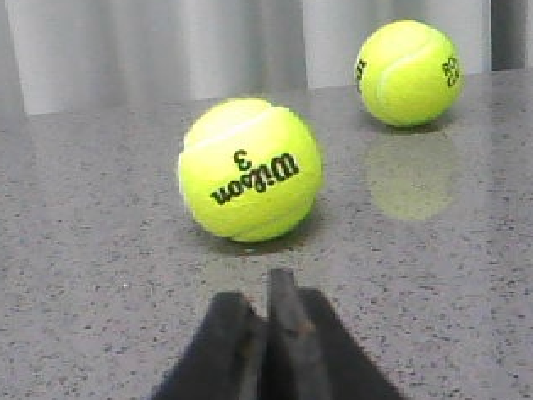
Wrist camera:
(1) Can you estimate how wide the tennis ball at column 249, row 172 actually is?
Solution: ~6.7 cm
